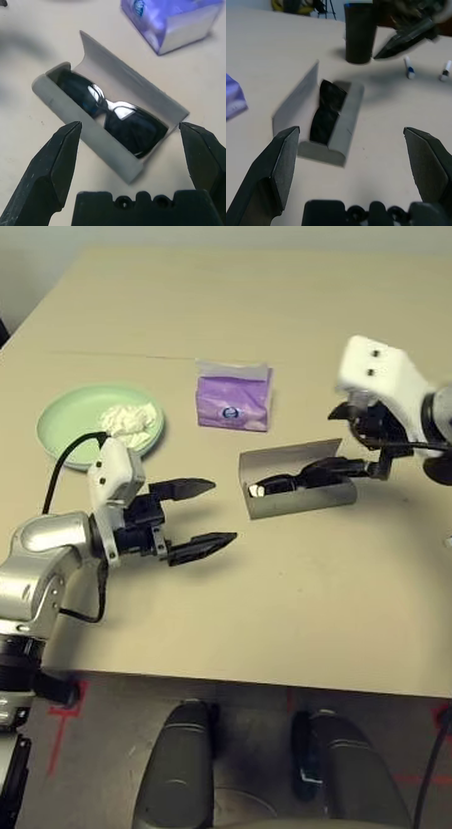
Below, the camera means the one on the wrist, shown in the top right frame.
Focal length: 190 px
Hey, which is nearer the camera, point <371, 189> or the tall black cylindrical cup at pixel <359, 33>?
Point <371, 189>
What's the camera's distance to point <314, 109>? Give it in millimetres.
About 280 millimetres
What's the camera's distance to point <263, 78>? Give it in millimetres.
About 354 millimetres
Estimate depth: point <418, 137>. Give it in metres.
About 0.102 metres
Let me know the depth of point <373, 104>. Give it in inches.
About 11.7 inches
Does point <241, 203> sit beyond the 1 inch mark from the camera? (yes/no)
Yes
